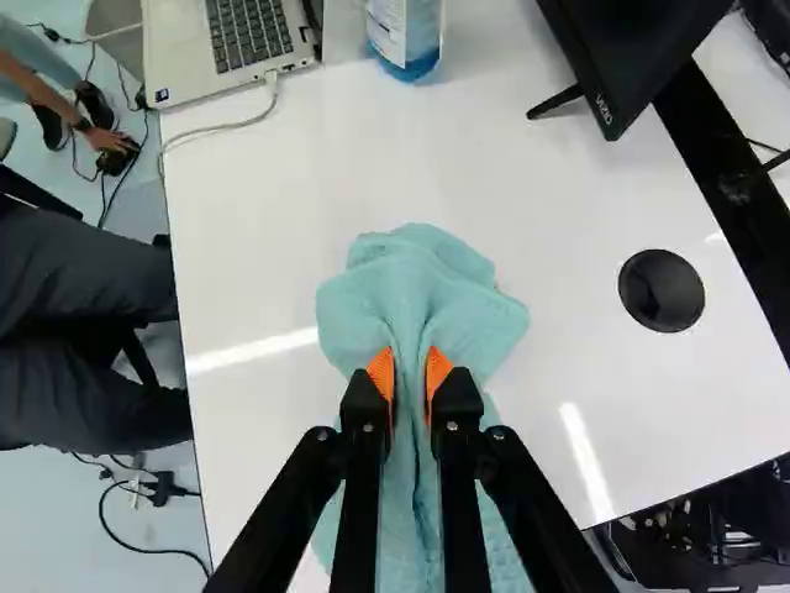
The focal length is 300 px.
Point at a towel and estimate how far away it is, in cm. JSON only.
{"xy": [425, 290], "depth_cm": 18.6}
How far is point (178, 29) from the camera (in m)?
0.381
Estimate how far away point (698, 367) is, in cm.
28.5
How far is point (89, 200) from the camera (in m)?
1.256
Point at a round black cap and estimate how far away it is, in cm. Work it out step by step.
Position in the image: (662, 290)
Opposite edges: (629, 258), (693, 323)
Size in the image = sqrt((693 - 629)^2 + (323 - 258)^2) = 91 px
Actual size ≈ 8.9 cm
Depth = focal length * actual size / size in the image = 300 * 8.9 / 91 = 29.3 cm
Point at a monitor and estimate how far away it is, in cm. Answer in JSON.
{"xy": [630, 48], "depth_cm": 24.4}
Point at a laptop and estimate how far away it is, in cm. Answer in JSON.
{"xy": [235, 43], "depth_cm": 37.1}
